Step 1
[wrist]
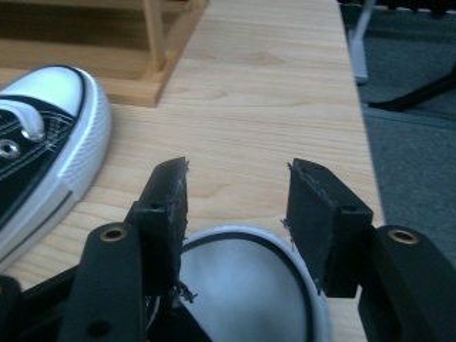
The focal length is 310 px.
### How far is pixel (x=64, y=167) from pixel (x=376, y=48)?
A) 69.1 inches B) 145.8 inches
A

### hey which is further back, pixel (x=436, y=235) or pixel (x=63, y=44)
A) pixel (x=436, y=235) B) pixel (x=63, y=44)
A

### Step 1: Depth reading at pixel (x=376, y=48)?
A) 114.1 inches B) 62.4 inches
B

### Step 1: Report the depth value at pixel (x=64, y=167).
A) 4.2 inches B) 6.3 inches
B

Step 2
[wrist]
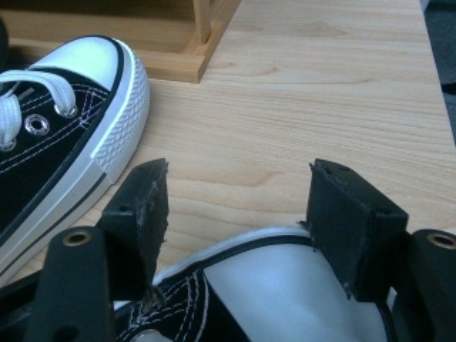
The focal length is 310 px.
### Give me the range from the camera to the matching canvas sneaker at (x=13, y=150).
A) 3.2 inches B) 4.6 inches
B

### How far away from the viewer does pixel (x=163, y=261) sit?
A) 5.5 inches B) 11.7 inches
A

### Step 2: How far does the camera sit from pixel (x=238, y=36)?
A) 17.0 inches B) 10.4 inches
B

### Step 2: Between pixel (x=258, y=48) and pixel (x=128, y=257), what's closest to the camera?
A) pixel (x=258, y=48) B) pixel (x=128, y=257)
B

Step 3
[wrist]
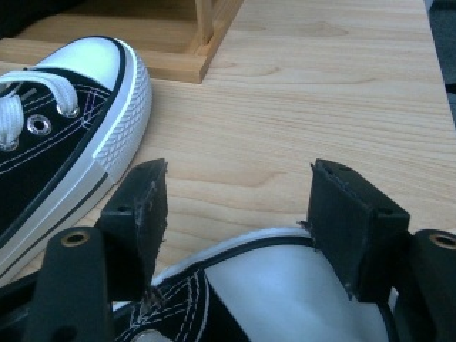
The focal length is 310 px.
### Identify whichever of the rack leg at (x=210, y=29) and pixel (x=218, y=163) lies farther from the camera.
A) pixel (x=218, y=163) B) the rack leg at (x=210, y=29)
B

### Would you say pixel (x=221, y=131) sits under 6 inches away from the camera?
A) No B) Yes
A

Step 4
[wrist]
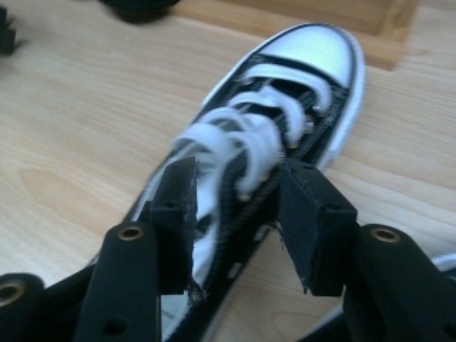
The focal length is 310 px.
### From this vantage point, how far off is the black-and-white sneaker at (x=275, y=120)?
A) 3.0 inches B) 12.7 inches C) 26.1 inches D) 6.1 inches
D

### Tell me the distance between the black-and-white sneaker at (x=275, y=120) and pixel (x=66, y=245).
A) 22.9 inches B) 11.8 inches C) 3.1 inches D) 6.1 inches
D

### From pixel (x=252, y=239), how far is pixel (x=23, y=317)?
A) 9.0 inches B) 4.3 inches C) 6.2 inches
B

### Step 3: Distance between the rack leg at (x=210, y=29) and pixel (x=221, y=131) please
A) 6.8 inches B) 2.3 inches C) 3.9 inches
C

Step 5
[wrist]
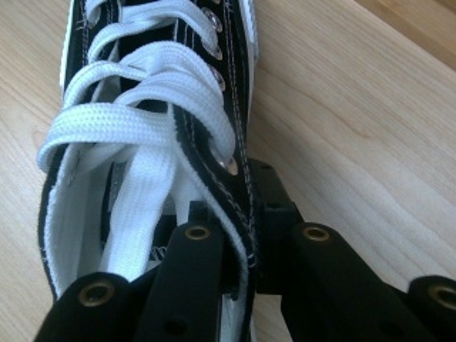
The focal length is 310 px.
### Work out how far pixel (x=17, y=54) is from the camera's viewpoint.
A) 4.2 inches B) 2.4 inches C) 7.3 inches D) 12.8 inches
C

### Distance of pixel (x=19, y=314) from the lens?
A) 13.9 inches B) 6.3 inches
B

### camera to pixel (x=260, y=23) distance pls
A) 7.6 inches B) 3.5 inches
A

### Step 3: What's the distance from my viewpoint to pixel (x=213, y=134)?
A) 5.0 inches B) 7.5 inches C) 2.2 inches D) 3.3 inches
B

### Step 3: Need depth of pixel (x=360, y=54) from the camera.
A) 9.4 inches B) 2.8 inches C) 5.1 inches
A

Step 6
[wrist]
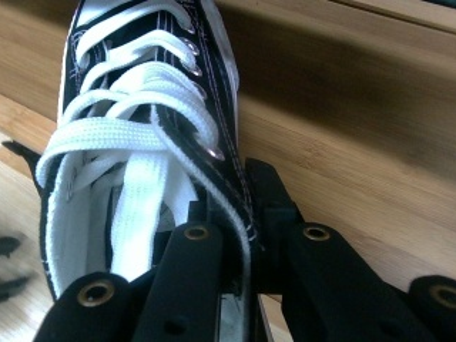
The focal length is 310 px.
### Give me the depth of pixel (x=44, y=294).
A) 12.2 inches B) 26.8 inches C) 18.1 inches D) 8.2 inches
A

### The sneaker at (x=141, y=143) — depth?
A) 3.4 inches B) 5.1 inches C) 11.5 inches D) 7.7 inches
A

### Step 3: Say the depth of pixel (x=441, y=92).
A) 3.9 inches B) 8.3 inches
B

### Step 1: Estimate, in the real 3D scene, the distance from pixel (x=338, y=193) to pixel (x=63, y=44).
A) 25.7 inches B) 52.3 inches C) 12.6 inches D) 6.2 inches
C

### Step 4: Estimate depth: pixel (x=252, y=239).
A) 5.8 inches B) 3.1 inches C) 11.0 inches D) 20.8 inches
A

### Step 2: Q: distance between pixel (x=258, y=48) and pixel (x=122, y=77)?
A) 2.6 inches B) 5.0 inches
B

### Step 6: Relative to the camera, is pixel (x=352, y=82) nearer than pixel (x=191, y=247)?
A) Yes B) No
B

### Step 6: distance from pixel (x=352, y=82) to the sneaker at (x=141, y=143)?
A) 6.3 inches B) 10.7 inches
A

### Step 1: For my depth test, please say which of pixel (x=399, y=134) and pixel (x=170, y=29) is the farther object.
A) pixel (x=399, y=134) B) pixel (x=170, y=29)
A

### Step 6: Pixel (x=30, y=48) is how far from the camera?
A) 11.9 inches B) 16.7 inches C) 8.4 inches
C

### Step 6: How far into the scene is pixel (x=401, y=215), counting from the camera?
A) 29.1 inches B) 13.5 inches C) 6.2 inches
C

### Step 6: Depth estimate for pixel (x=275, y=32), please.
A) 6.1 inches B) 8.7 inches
B

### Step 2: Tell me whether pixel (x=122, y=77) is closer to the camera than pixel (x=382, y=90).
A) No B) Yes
B

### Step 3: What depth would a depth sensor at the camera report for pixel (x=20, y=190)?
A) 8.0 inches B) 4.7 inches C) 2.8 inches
B

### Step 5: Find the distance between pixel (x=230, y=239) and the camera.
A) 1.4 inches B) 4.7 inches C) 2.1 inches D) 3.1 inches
D

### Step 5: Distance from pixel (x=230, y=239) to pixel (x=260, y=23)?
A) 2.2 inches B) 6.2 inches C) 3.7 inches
B

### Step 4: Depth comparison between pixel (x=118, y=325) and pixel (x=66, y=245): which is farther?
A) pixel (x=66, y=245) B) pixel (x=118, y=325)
A

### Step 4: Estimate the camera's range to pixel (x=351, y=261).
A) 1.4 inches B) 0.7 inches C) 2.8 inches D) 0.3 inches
C

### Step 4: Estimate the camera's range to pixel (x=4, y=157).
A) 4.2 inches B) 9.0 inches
B

